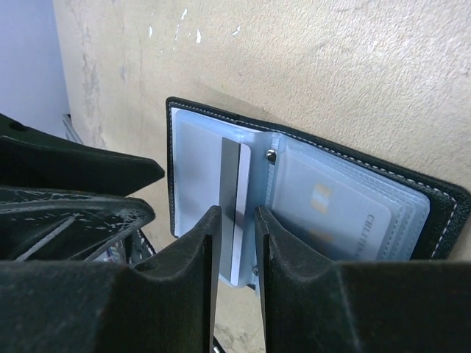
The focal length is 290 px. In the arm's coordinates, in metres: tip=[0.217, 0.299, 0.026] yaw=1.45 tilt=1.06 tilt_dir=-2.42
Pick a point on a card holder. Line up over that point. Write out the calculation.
Card holder: at (355, 206)
Going straight down, the gripper lands at: (238, 210)
Offset right in the image: about 0.060 m
Offset up in the image: about 0.019 m
Image right, in the arm's axes = (cos(yaw), sin(yaw)) = (cos(1.45), sin(1.45)) = (0.121, 0.993)
Image up, in the arm's axes = (-sin(yaw), cos(yaw)) = (-0.993, 0.121)
Move = offset right * image right + offset up * image up = 0.060 * (0.121, 0.993) + 0.019 * (-0.993, 0.121) = (-0.012, 0.062) m
Target = tip + move = (0.217, 0.299) + (-0.012, 0.062) = (0.205, 0.361) m
Distance to move = sqrt((-0.012)^2 + 0.062^2) = 0.063 m
Lined up before the move (within 0.02 m)? 0.063 >= 0.02, so no
